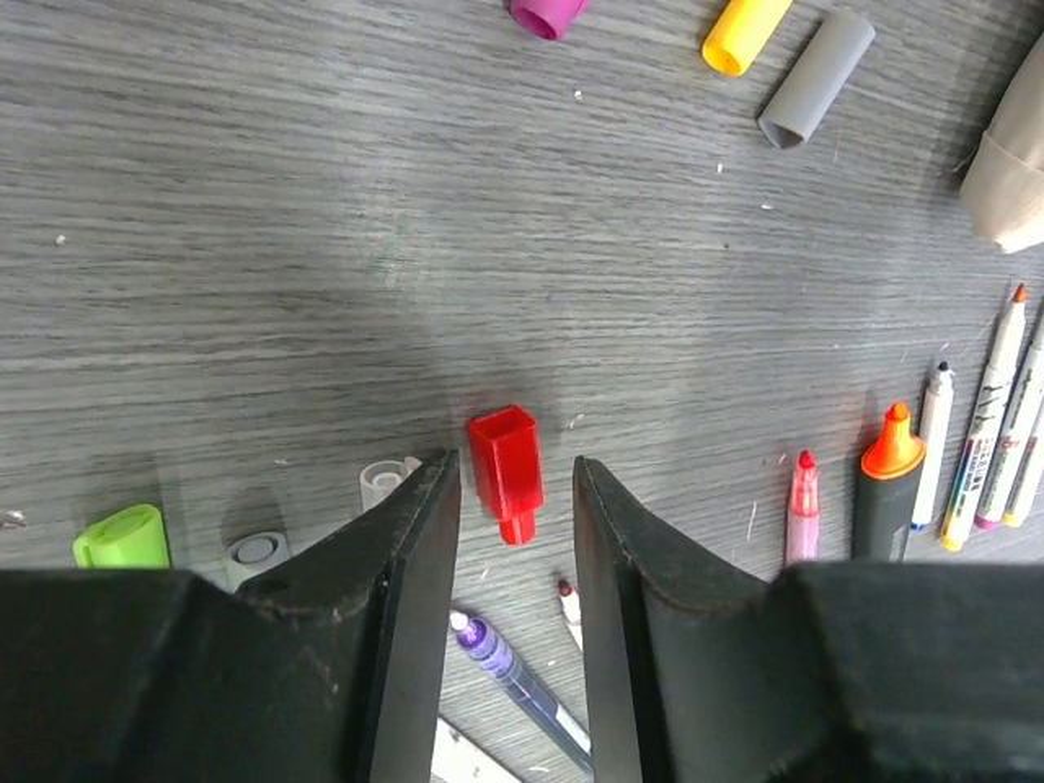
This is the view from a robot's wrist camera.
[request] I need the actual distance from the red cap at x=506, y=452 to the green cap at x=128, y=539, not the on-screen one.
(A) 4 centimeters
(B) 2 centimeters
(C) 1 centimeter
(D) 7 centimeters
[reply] D
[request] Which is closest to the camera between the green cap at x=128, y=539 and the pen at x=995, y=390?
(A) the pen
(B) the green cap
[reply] B
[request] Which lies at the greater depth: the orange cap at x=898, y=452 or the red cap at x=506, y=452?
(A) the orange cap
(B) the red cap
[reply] A
